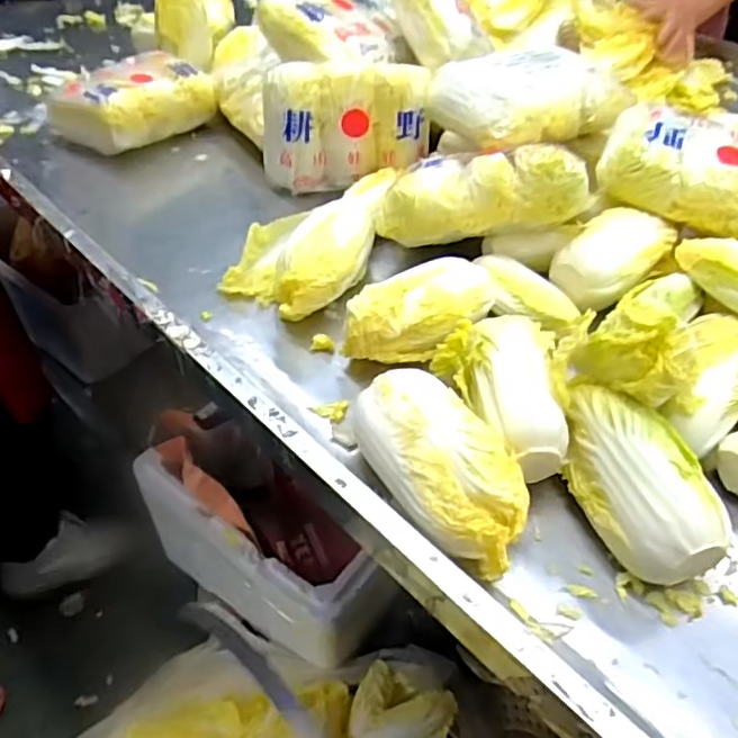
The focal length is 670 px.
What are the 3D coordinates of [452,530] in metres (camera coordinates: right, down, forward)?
(0.052, 0.101, 0.419)

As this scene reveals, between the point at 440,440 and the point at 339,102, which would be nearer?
the point at 440,440

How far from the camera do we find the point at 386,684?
2.793 feet

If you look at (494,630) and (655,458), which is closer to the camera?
(494,630)

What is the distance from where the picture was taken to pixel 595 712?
35.8 cm

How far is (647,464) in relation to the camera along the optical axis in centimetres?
43.1

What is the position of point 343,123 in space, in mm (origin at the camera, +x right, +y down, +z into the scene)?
(-28, -269, 734)

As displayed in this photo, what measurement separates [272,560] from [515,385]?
46.2 centimetres

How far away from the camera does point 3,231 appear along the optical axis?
1.308 metres

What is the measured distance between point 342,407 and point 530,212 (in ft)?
0.843

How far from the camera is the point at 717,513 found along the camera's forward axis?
1.394ft

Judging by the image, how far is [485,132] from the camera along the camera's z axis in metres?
0.674

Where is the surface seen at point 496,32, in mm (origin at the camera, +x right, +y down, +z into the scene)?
(211, -558, 1109)

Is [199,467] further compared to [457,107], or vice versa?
[199,467]

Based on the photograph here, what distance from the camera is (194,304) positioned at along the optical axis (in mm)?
642

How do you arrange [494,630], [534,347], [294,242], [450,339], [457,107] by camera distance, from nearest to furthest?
1. [494,630]
2. [534,347]
3. [450,339]
4. [294,242]
5. [457,107]

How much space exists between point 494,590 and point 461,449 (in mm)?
92

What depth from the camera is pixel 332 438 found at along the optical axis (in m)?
0.516

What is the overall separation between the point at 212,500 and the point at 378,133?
48.9cm

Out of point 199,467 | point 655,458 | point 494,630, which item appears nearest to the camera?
point 494,630

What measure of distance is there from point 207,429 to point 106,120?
1.252 ft

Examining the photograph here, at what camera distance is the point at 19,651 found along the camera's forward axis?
1.197 metres

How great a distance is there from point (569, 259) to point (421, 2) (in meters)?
0.383
